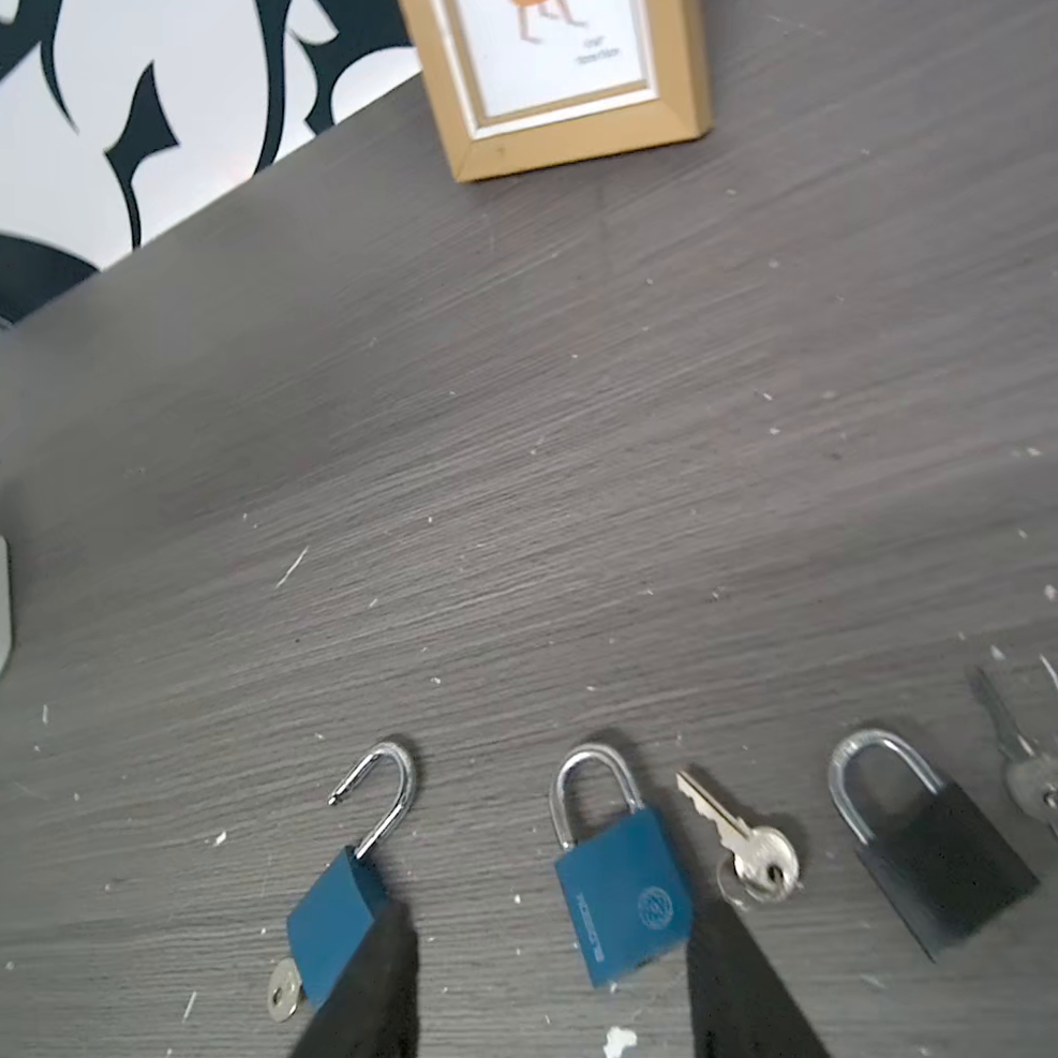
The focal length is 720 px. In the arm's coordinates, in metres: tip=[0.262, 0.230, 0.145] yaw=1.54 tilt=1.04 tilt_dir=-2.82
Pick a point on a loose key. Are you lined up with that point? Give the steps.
Loose key: pixel (755, 855)
Going straight down, the gripper lands at: (799, 925)
Gap right in the image ≈ -0.010 m
Gap up in the image ≈ 0.017 m
Image right, in the arm's axes = (cos(yaw), sin(yaw)) = (cos(1.54), sin(1.54)) = (0.031, 1.000)
Image up, in the arm's axes = (-sin(yaw), cos(yaw)) = (-1.000, 0.031)
Move = gap right × image right + gap up × image up = -0.010 × (0.031, 1.000) + 0.017 × (-1.000, 0.031) = (-0.017, -0.009) m
Target = tip + move = (0.262, 0.230) + (-0.017, -0.009) = (0.245, 0.221) m
Length of the move = √((-0.017)² + (-0.009)²) = 0.019 m
Lined up (within 0.02 m)? 0.019 < 0.02, so yes
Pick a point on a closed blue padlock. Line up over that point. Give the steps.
Closed blue padlock: pixel (621, 910)
Going straight down, the gripper lands at: (799, 925)
Gap right in the image ≈ -0.047 m
Gap up in the image ≈ 0.005 m
Image right, in the arm's axes = (cos(yaw), sin(yaw)) = (cos(1.54), sin(1.54)) = (0.031, 1.000)
Image up, in the arm's axes = (-sin(yaw), cos(yaw)) = (-1.000, 0.031)
Move = gap right × image right + gap up × image up = -0.047 × (0.031, 1.000) + 0.005 × (-1.000, 0.031) = (-0.006, -0.047) m
Target = tip + move = (0.262, 0.230) + (-0.006, -0.047) = (0.256, 0.183) m
Length of the move = √((-0.006)² + (-0.047)²) = 0.047 m
Lined up already (within 0.02 m)? 0.047 ≥ 0.02, so no
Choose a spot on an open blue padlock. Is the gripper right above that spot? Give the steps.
Open blue padlock: pixel (337, 905)
Going straight down, the gripper lands at: (799, 925)
Gap right in the image ≈ -0.155 m
Gap up in the image ≈ 0.008 m
Image right, in the arm's axes = (cos(yaw), sin(yaw)) = (cos(1.54), sin(1.54)) = (0.031, 1.000)
Image up, in the arm's axes = (-sin(yaw), cos(yaw)) = (-1.000, 0.031)
Move = gap right × image right + gap up × image up = -0.155 × (0.031, 1.000) + 0.008 × (-1.000, 0.031) = (-0.013, -0.155) m
Target = tip + move = (0.262, 0.230) + (-0.013, -0.155) = (0.249, 0.075) m
Length of the move = √((-0.013)² + (-0.155)²) = 0.156 m
Lined up (within 0.02 m)? 0.156 ≥ 0.02, so no
